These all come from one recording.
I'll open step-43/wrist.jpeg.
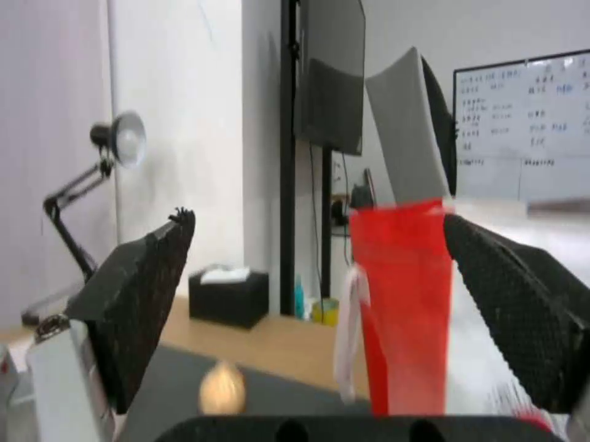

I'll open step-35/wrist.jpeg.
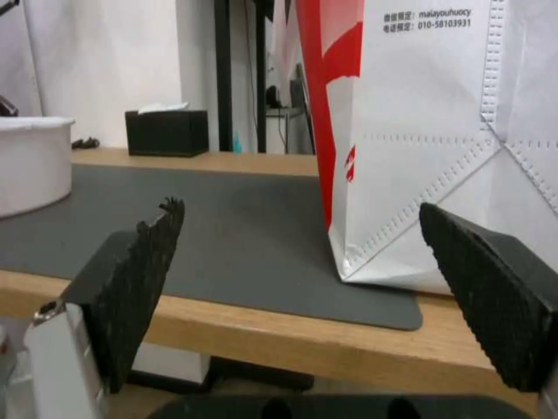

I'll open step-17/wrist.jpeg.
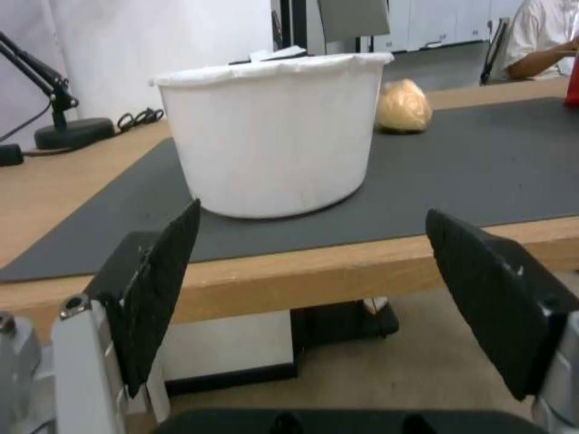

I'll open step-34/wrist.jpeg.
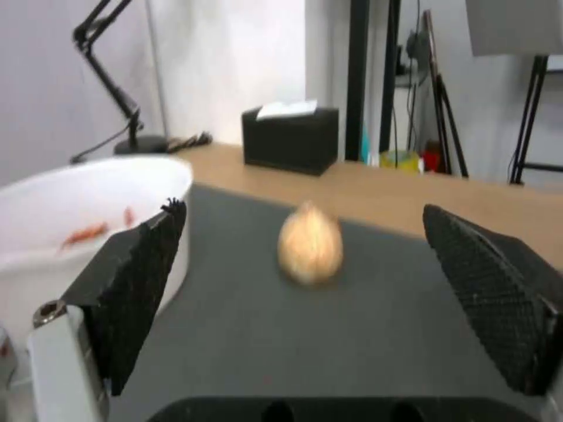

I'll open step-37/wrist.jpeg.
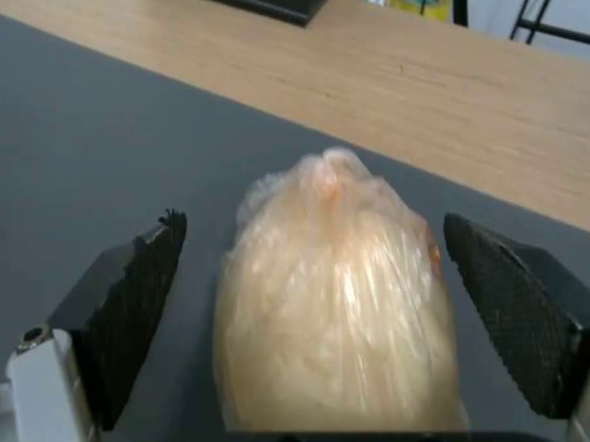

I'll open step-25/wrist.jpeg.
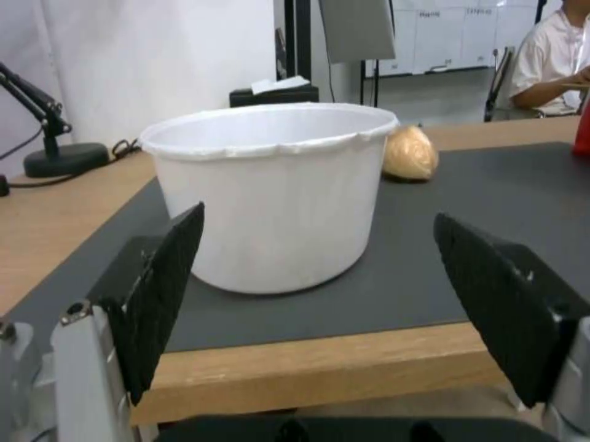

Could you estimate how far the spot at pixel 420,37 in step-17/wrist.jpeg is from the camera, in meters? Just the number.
2.641
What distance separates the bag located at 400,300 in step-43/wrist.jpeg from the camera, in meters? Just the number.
0.236
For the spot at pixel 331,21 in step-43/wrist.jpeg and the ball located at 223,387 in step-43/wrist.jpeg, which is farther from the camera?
spot at pixel 331,21 in step-43/wrist.jpeg
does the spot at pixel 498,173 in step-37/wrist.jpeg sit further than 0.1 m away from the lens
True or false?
true
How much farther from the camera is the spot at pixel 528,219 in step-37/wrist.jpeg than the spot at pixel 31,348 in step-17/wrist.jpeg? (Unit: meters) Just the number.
0.096
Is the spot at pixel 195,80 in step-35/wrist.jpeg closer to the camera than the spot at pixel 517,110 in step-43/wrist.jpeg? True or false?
true
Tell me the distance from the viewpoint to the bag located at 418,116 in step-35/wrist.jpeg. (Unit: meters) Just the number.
0.224
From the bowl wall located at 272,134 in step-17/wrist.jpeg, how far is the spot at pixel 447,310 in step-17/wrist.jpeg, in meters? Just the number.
1.361
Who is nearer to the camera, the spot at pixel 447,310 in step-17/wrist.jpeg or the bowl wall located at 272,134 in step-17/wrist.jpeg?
bowl wall located at 272,134 in step-17/wrist.jpeg
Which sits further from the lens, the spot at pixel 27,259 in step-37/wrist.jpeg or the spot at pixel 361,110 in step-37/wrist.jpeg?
spot at pixel 361,110 in step-37/wrist.jpeg
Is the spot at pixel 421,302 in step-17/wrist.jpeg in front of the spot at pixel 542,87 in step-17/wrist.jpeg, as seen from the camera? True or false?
false
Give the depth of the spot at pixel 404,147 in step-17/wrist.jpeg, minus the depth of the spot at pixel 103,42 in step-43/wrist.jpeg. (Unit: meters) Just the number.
-0.628
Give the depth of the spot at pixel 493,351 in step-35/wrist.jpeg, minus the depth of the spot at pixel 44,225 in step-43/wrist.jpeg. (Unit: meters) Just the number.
-1.044
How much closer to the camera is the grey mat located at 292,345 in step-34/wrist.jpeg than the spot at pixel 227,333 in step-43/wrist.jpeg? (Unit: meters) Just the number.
0.517
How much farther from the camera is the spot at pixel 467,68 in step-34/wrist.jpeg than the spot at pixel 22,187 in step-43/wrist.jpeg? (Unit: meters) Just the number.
1.192
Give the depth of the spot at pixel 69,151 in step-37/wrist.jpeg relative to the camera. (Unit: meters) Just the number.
0.168
